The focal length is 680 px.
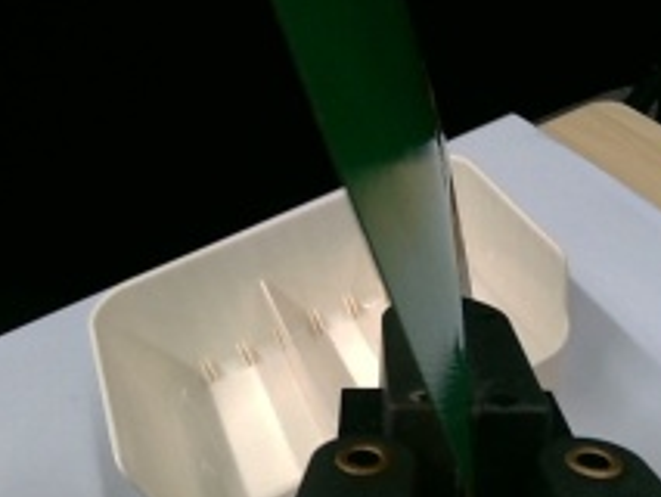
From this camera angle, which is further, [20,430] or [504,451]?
[20,430]

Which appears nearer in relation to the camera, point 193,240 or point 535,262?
point 535,262

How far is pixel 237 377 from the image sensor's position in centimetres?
43.7

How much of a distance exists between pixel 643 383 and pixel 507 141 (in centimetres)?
26.7

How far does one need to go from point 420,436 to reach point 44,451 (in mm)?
419

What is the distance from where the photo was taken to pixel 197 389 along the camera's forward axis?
42.9 cm

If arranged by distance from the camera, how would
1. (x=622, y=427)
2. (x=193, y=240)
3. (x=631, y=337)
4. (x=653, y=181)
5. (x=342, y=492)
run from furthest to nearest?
(x=193, y=240) > (x=653, y=181) > (x=631, y=337) > (x=622, y=427) > (x=342, y=492)

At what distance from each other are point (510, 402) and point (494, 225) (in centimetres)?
32.8

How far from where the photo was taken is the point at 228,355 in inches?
17.25

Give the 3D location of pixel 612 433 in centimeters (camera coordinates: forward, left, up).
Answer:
(34.8, -15.2, -9.9)

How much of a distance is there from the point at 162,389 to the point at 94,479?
0.069 metres

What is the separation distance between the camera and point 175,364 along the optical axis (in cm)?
42.3

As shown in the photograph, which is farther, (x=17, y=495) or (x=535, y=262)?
(x=17, y=495)

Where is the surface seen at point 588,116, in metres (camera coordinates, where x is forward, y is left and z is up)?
(0.615, -0.237, 0.121)

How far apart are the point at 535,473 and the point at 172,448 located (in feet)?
1.122

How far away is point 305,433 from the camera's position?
0.392 metres

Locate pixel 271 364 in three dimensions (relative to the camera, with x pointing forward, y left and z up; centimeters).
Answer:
(43.7, 3.8, -7.6)

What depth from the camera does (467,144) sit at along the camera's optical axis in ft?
1.913

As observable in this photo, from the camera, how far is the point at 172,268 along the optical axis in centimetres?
38.9

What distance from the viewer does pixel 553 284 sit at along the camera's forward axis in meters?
0.346

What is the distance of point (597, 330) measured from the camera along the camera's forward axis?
0.403m

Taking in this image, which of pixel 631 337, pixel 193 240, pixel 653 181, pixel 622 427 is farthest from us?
pixel 193 240

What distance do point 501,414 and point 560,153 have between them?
509 millimetres
